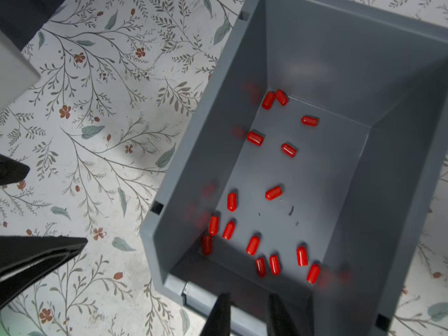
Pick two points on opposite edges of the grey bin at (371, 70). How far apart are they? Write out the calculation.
Actual size: about 15.1 cm
Opposite edges: (185, 134), (426, 213)
Size in the image = sqrt((426 - 185)^2 + (213 - 134)^2) = 254 px
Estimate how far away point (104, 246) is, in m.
0.25
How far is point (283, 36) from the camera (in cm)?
18.1
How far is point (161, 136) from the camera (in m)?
0.27
